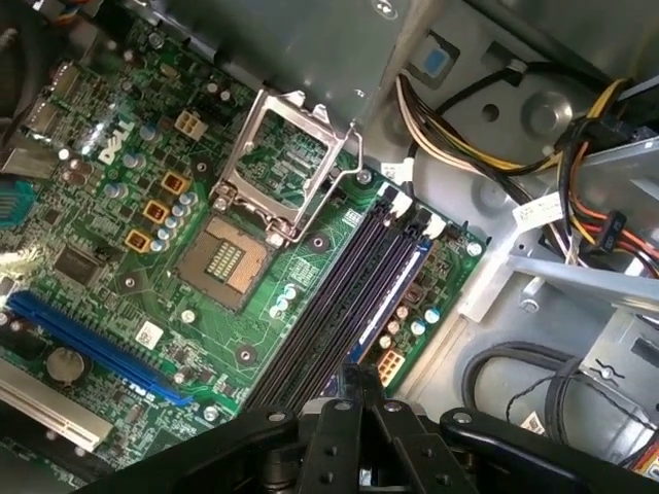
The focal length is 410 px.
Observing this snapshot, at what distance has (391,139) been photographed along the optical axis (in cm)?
22.9

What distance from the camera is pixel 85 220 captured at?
0.220 metres

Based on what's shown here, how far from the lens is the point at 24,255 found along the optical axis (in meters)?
0.221

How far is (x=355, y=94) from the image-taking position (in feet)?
0.510

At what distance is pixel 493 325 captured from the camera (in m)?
0.242

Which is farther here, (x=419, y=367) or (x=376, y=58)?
(x=419, y=367)

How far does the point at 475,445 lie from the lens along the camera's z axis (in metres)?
0.101

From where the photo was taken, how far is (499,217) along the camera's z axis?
0.234m

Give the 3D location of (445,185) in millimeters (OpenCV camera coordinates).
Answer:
(65, -38, 231)

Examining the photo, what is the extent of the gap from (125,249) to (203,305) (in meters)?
0.052

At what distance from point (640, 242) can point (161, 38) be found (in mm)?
272

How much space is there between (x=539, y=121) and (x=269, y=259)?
0.563ft

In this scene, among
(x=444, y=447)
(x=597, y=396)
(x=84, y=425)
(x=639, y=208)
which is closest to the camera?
(x=444, y=447)

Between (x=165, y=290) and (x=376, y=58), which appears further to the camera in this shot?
(x=165, y=290)

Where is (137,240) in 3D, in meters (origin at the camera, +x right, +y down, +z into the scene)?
(-0.103, -0.006, 0.215)

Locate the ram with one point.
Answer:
(396,279)

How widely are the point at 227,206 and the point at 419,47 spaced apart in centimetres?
13.8

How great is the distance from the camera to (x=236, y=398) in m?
0.228
